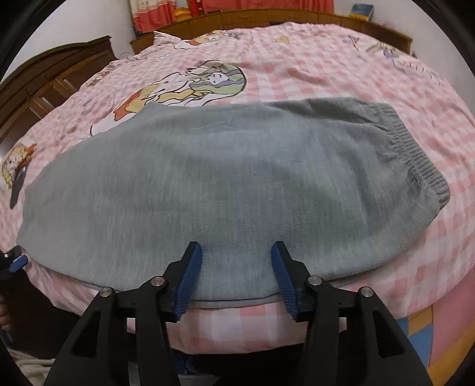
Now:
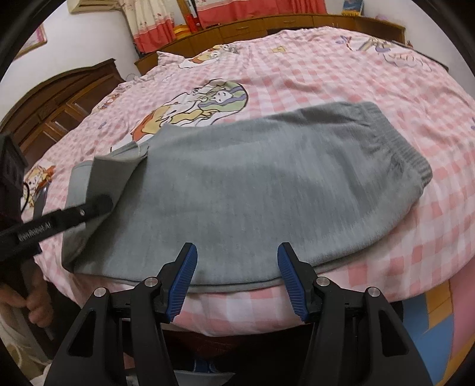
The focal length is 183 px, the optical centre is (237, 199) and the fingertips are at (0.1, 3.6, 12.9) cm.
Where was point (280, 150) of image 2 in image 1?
[282, 144]
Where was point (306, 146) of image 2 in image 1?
[313, 143]
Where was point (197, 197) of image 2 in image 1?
[179, 193]
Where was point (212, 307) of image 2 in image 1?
[195, 324]
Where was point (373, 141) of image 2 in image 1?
[390, 149]
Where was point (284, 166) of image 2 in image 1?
[287, 164]
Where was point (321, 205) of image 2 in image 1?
[328, 218]
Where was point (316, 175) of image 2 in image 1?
[325, 180]
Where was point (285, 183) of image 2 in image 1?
[288, 188]
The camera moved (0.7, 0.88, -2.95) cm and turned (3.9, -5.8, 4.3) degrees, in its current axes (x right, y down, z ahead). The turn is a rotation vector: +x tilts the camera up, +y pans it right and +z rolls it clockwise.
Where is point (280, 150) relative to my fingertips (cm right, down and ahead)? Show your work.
Match in image 1: (282, 144)
Lens distortion: small
Without the rotation = (282, 144) rotated by (-3.9, 5.8, -4.3) degrees = (297, 152)
Disparity in x = 297 - 280 = 17 px
Pixels from centre = 297 - 237 = 60 px
Depth = (focal length * move right - pixels from centre * move ahead) / disparity = (183 * 0.7 - 60 * (-2.95)) / 17 = (128.1 - (-177)) / 17 = 305.1 / 17 = 17.9 cm
Right of the camera ~ 4.3 cm
Down from the camera ~ -5.0 cm
Offset = (right, down, depth) - fingertips = (4.3, -5.0, 17.9) - (0.1, 3.6, 12.9) = (4.2, -8.6, 5.0) cm
If I closed now, would that point be between the fingertips? no
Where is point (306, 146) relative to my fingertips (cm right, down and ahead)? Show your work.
Match in image 1: (313, 143)
Lens distortion: small
Without the rotation = (313, 143) rotated by (-3.9, 5.8, -4.3) degrees = (330, 148)
Disparity in x = 330 - 306 = 24 px
Pixels from centre = 330 - 237 = 93 px
Depth = (focal length * move right - pixels from centre * move ahead) / disparity = (183 * 0.7 - 93 * (-2.95)) / 24 = (128.1 - (-274.35)) / 24 = 402.45 / 24 = 16.8 cm
Right of the camera ~ 6.8 cm
Down from the camera ~ -5.3 cm
Offset = (right, down, depth) - fingertips = (6.8, -5.3, 16.8) - (0.1, 3.6, 12.9) = (6.7, -8.9, 3.9) cm
If I closed now, would that point be between the fingertips? no
